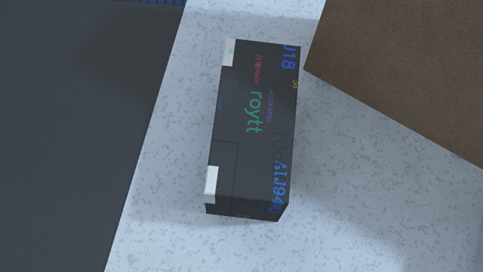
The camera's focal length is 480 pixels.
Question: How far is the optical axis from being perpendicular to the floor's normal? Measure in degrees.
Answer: About 69 degrees

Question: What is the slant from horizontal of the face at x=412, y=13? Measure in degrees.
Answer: About 90 degrees

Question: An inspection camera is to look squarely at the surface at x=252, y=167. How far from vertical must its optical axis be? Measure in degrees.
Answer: About 0 degrees

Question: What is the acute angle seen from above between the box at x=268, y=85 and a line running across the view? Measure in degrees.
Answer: About 84 degrees

